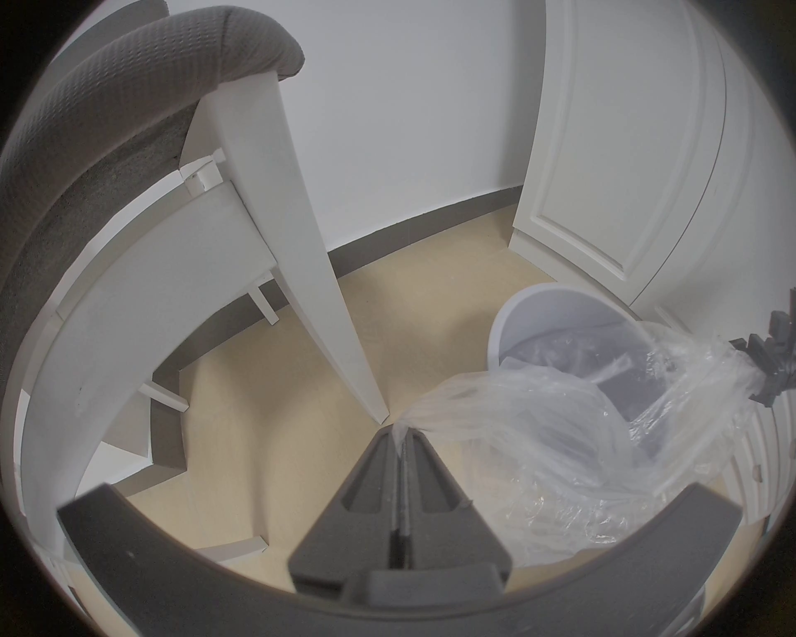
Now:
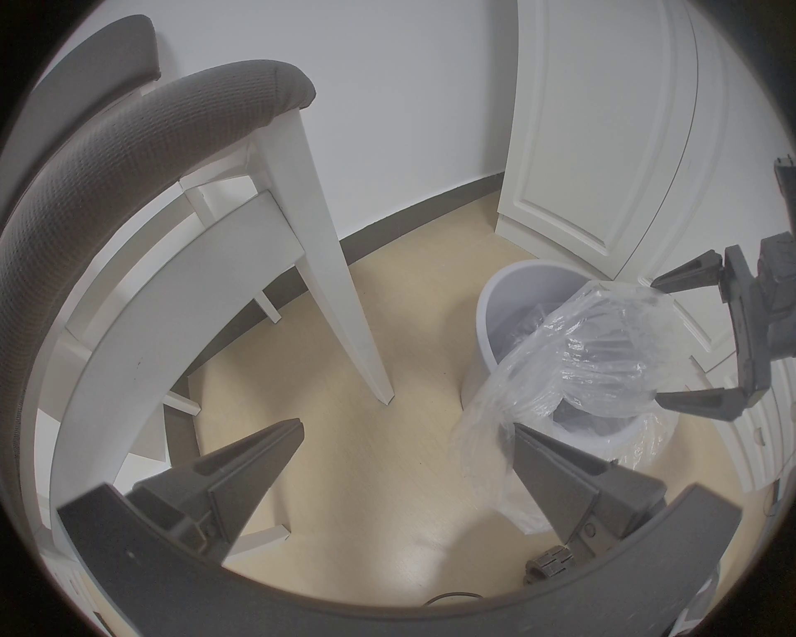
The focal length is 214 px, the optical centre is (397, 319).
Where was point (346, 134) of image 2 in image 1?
[360, 134]
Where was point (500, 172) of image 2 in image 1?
[518, 185]
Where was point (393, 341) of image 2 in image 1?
[392, 356]
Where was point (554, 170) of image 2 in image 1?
[575, 187]
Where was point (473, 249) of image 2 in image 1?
[485, 263]
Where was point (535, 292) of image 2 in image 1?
[550, 318]
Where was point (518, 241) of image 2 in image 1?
[532, 258]
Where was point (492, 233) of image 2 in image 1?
[505, 248]
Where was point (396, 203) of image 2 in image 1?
[408, 210]
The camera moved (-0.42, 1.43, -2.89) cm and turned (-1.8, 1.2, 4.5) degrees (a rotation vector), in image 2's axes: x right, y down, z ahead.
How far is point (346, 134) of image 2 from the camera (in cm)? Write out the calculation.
Same point in image 1: (360, 134)
Lens distortion: too large to triangulate
Estimated depth ≈ 38.8 cm
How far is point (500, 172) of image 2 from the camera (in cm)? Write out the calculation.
Same point in image 1: (518, 185)
Lens distortion: too large to triangulate
Estimated depth ≈ 82.1 cm
